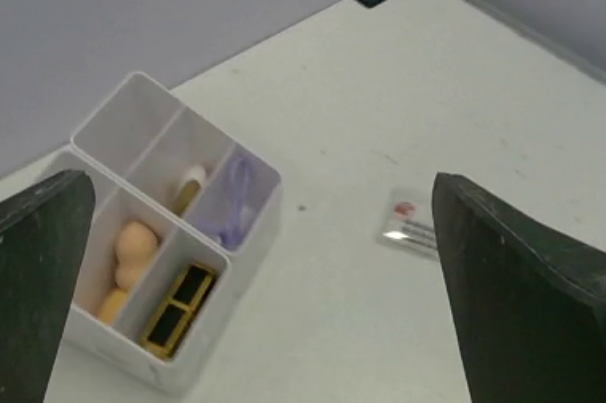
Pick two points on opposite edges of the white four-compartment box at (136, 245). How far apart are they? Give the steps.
Physical span ≈ 20.6 cm
Edge pixels: (79, 346), (208, 121)
Apparent span = √((208 - 79)² + (346 - 121)²) = 259 px
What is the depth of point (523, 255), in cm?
9.2
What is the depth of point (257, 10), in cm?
73.8
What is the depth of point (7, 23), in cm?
52.7
